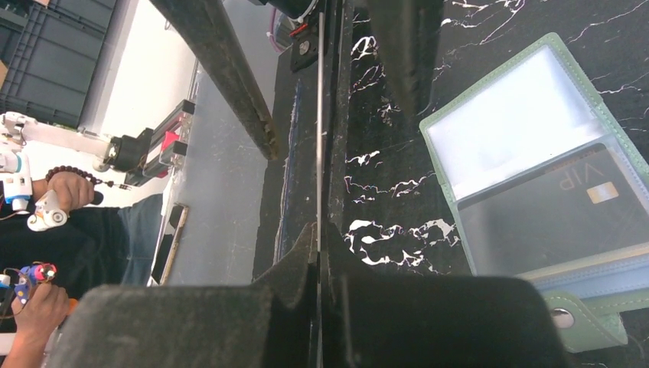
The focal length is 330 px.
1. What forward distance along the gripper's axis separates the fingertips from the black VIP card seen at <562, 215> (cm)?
Looking down the gripper's axis, the fingertips are behind the black VIP card seen at <562, 215> by 1.9 centimeters.
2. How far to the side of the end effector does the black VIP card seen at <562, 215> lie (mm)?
I need to move sideways to line up with the black VIP card seen at <562, 215>, and the move is 130 millimeters right.
